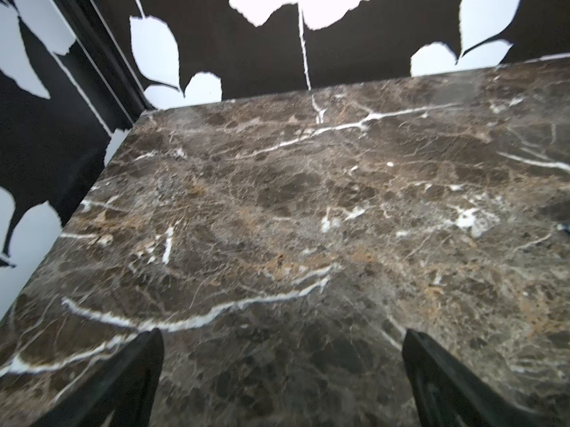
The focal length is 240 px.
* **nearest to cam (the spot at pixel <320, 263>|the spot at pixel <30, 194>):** The spot at pixel <320, 263>
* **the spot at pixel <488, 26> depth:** 32.0 cm
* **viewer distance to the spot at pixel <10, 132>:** 24.8 cm
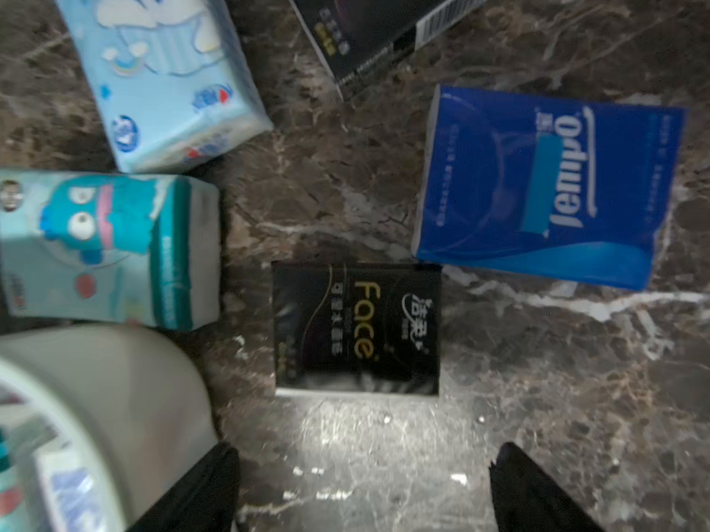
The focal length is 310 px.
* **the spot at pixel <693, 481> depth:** 12.7 cm
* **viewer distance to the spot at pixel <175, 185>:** 11.4 cm
